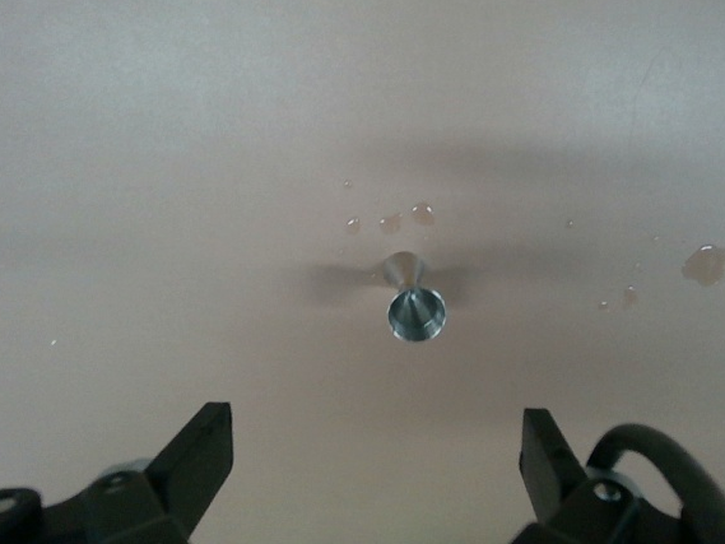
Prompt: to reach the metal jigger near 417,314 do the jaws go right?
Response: Yes.

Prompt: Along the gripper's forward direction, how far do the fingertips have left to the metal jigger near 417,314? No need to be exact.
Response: 10 in.

